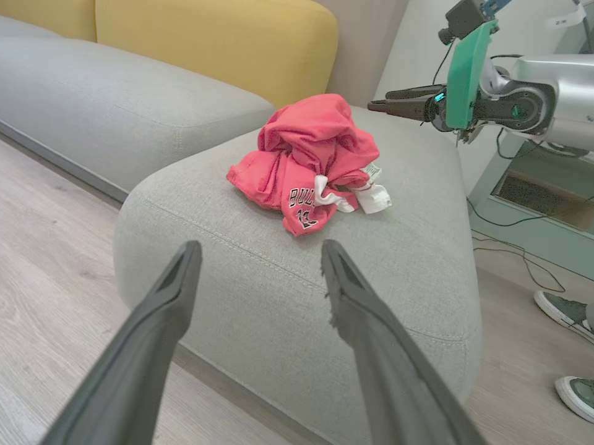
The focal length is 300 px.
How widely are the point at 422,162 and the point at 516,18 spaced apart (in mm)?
932

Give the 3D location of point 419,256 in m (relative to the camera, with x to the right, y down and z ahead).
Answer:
(0.166, 0.046, 0.433)

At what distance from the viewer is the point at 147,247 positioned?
1.456 feet

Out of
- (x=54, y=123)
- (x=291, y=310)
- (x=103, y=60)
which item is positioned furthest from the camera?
(x=103, y=60)

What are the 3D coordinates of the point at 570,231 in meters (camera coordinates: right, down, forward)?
(1.115, 0.036, 1.294)

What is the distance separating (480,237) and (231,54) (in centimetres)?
132.1

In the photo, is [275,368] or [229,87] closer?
[275,368]

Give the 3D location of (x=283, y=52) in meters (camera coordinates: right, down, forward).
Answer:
(-0.052, -0.631, 1.096)

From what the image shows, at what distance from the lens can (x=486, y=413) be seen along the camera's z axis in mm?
683

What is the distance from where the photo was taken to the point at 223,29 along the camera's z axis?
115.0 centimetres

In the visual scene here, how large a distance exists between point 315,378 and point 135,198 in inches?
14.80

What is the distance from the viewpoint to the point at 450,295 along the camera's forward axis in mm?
398

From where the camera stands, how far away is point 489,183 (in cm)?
138.2

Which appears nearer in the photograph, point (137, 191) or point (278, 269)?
point (278, 269)

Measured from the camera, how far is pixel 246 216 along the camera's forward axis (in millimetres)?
429

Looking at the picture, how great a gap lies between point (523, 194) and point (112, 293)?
1580 millimetres

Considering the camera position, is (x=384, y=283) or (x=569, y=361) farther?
(x=569, y=361)

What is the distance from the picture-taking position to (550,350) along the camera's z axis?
0.91m

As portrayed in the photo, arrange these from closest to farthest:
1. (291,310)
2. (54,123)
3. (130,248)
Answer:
1. (291,310)
2. (130,248)
3. (54,123)

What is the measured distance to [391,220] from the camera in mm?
481

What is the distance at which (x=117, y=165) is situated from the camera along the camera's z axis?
2.597 feet

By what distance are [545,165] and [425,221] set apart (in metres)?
1.13

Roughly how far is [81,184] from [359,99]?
3.732 feet
